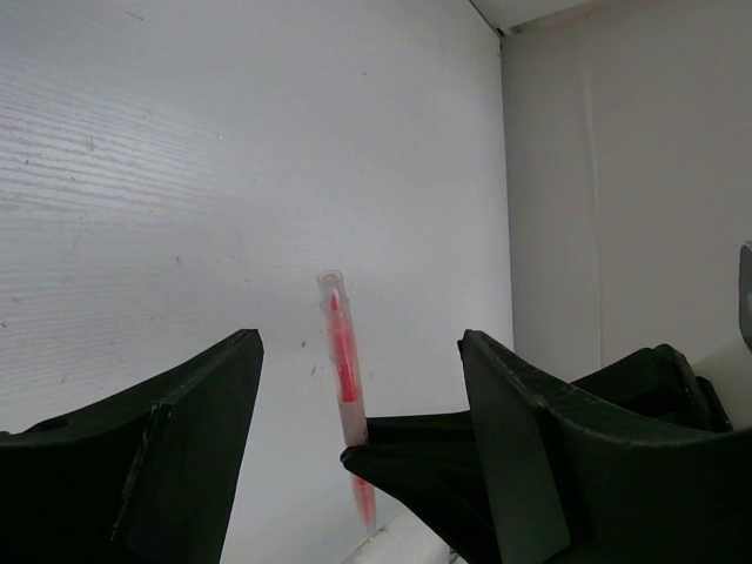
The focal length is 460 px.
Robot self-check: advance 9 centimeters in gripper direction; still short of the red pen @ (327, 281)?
yes
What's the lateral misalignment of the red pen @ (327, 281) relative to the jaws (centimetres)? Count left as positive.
+3.8
